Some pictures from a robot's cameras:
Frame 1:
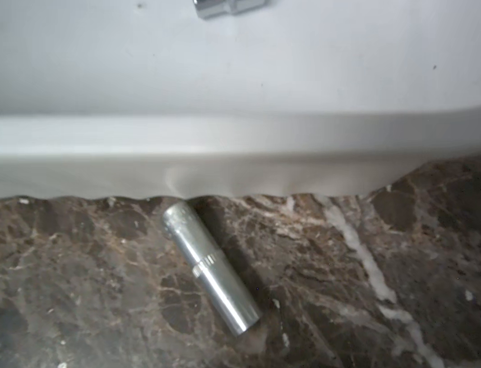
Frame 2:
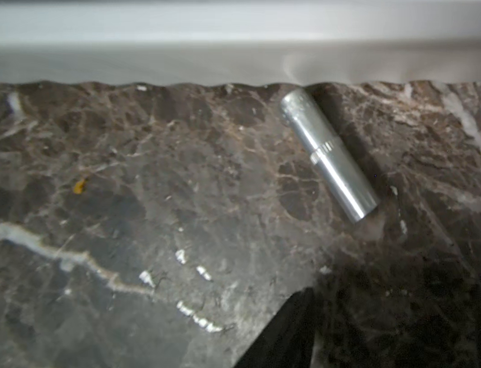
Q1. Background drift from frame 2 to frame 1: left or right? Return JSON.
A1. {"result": "left"}

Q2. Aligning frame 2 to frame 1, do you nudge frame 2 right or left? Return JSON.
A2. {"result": "left"}

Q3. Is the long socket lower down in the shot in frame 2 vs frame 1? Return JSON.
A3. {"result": "no"}

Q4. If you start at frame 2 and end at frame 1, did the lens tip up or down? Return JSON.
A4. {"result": "up"}

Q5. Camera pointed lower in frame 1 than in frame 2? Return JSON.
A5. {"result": "no"}

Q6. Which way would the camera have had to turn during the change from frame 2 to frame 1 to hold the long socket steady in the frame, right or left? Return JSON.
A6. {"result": "left"}

